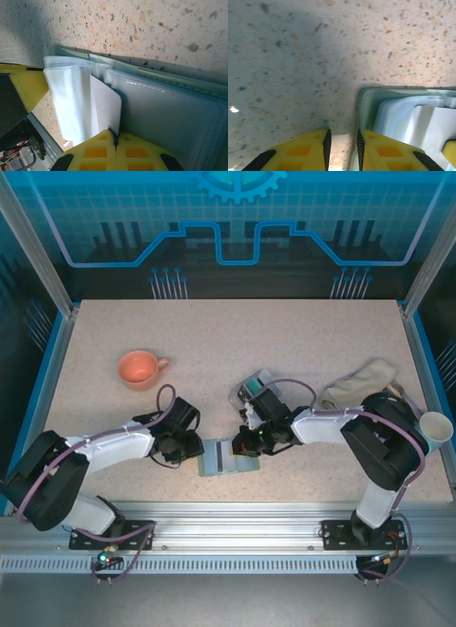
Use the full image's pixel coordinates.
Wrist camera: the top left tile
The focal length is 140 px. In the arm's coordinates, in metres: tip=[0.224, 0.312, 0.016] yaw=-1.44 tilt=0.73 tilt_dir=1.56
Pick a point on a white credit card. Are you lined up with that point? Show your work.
White credit card: at (105, 107)
Going straight down, the gripper lands at: (125, 131)
Gap right in the picture ≈ -0.011 m
Gap up in the picture ≈ 0.020 m
Picture right, in the arm's axes = (cos(yaw), sin(yaw)) = (cos(-1.44), sin(-1.44)) = (0.130, -0.991)
Picture up, in the arm's axes = (-sin(yaw), cos(yaw)) = (0.991, 0.130)
Move = gap right * picture right + gap up * picture up = -0.011 * (0.130, -0.991) + 0.020 * (0.991, 0.130) = (0.018, 0.014) m
Goal = tip + move = (0.224, 0.312) + (0.018, 0.014) = (0.242, 0.326) m
Length of the move = sqrt(0.018^2 + 0.014^2) = 0.023 m
Lined up (within 0.02 m)? 0.023 >= 0.02, so no
